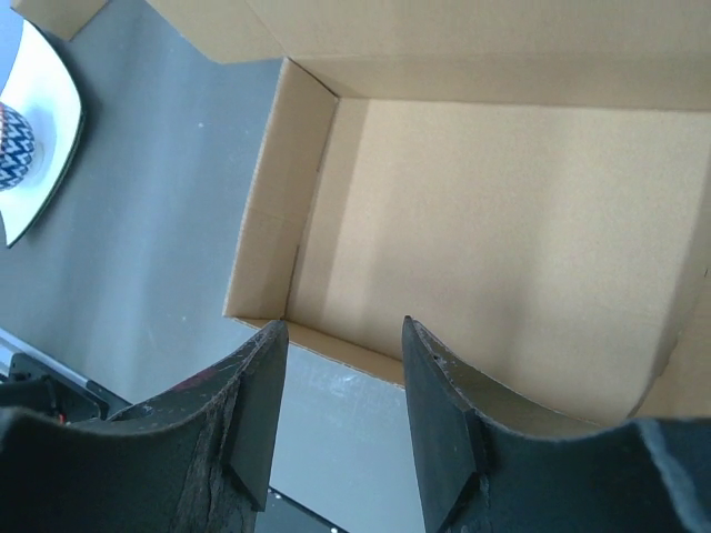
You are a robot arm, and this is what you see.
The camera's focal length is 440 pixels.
How deep is the box at pixel [482, 169] relative to the fingertips, in the gripper's pointing direction (centimeters)?
Answer: 14.8
How far left/right must the TCP travel to sit in line with the box at pixel [482, 169] (centimeters)?
Answer: 8.6 to the right
